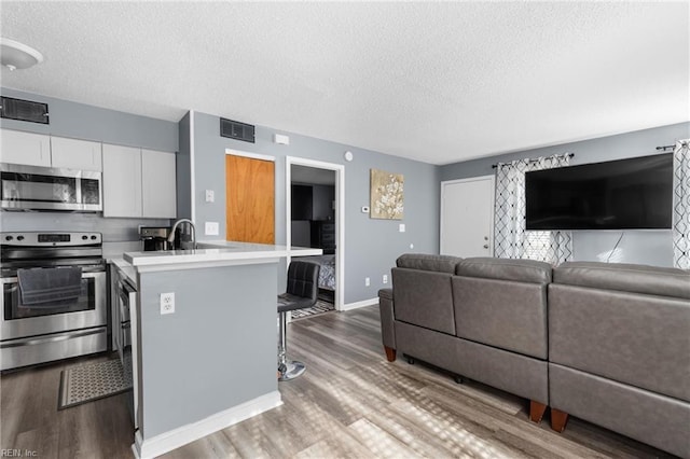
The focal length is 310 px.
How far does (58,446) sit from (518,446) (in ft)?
8.23

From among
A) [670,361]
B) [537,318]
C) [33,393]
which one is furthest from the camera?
[33,393]

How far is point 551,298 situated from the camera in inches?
71.3

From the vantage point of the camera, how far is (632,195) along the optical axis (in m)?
3.79

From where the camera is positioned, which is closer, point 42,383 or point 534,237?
point 42,383

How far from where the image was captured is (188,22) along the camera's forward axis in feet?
5.99

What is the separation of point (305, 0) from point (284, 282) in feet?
9.73

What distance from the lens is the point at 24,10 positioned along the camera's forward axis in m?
1.70

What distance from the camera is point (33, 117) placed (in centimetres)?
276

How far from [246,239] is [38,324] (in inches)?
75.9

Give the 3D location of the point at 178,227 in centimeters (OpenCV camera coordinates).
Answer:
(-183, -2, 343)

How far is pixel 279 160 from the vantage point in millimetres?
3896

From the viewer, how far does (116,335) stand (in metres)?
2.66

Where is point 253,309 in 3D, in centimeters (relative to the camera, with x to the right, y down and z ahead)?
(-59, 52, 204)

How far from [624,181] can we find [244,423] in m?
4.83

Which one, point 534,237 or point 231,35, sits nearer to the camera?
point 231,35

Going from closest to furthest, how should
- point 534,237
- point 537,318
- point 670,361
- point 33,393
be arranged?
point 670,361
point 537,318
point 33,393
point 534,237

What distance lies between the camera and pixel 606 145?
4.19m

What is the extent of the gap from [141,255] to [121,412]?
3.97 feet

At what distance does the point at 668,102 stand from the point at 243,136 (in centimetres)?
434

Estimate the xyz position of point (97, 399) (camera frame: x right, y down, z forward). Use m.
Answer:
(-1.73, 1.19, 2.18)

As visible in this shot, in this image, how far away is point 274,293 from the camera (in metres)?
2.15
